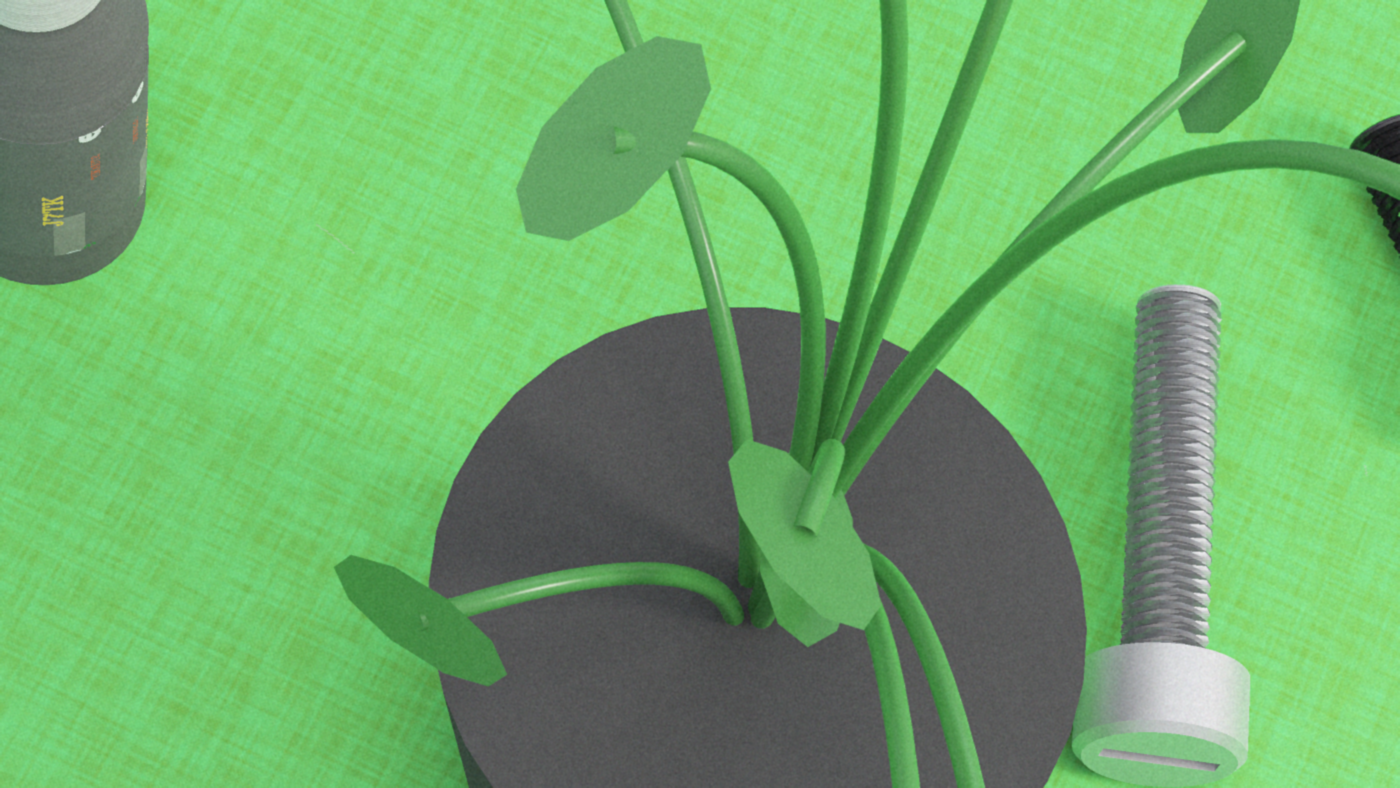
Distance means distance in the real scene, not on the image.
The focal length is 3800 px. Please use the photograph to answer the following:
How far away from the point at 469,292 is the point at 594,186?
334mm

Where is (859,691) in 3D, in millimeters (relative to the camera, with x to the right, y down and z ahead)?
(30, 56, 719)

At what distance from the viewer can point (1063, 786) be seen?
0.84 meters

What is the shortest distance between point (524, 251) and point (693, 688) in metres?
0.19

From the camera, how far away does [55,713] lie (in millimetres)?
814

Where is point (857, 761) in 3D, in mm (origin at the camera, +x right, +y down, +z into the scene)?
(30, 69, 713)

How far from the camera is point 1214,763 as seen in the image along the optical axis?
82.9 cm

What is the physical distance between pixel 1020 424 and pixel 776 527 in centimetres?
30.2

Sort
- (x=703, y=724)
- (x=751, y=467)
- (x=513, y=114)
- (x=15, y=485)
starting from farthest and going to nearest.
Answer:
(x=513, y=114), (x=15, y=485), (x=703, y=724), (x=751, y=467)

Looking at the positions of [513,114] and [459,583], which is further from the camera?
[513,114]

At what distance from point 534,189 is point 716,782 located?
19.7cm

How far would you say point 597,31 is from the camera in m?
0.90

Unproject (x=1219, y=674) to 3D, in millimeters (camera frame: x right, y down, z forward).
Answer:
(112, 60, 817)

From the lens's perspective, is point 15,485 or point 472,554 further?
point 15,485

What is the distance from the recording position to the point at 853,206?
893 millimetres

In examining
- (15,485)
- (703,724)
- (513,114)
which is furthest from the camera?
(513,114)

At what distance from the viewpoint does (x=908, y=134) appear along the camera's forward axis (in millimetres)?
903

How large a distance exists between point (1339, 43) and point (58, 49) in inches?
12.89

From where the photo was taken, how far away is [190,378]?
851 mm

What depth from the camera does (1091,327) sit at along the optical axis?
0.89 metres

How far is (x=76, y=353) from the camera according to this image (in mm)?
850

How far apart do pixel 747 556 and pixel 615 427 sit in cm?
3.9
